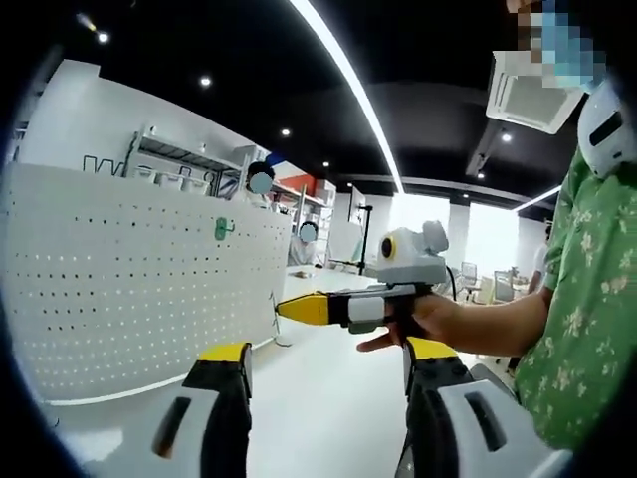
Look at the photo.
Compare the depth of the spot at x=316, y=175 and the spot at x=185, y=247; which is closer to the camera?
The spot at x=185, y=247
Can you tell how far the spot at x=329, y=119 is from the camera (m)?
Roughly 2.92 m
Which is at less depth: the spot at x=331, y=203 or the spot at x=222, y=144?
The spot at x=222, y=144
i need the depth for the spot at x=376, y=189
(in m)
Roughly 5.61 m
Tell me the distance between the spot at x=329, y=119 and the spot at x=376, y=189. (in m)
Roughly 3.06 m
